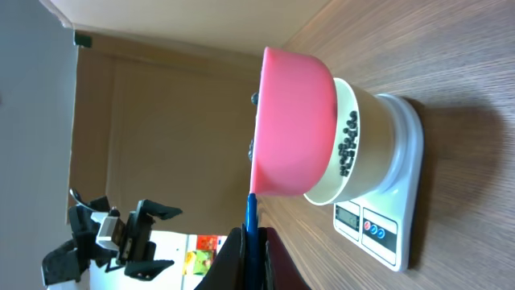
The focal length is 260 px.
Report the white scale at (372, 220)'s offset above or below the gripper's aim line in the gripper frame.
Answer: down by 166 mm
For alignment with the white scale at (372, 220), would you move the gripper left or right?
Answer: right
